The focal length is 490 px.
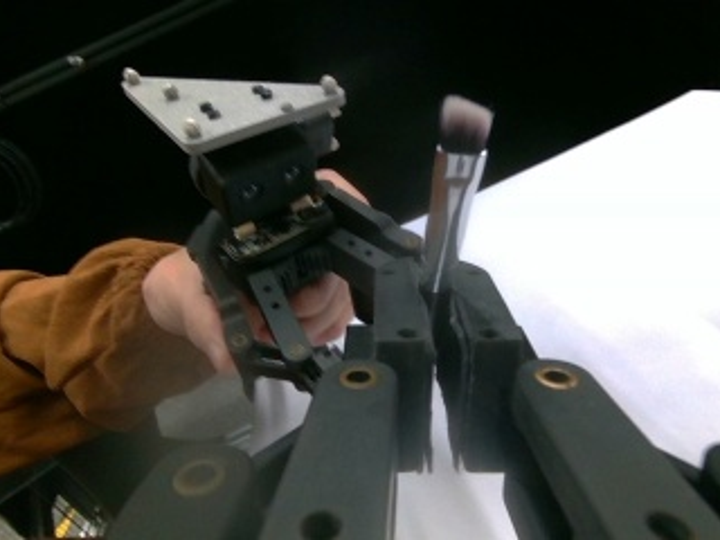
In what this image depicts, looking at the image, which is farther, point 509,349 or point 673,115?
point 673,115

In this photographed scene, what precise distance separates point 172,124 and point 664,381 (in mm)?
243

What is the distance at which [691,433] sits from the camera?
0.20 metres

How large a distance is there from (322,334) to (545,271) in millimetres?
173

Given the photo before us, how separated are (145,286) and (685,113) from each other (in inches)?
19.33

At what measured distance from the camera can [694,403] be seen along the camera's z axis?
20.9 centimetres

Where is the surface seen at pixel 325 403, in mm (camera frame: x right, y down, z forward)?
(-5, 18, 65)

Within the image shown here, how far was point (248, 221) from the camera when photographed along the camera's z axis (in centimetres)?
21.4

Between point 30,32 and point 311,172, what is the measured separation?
72.0cm

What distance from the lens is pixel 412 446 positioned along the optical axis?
0.08 metres

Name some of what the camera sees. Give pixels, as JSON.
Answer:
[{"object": "makeup brush", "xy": [455, 181]}]

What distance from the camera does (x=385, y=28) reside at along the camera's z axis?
0.74 m

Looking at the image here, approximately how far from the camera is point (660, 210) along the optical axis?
338 mm

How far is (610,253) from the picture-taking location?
0.32m

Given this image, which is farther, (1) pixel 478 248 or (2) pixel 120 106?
(2) pixel 120 106

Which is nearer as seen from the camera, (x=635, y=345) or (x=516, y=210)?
(x=635, y=345)

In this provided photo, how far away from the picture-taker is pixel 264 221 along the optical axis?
0.718ft

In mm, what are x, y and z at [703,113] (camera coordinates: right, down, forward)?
(318, -145, 434)
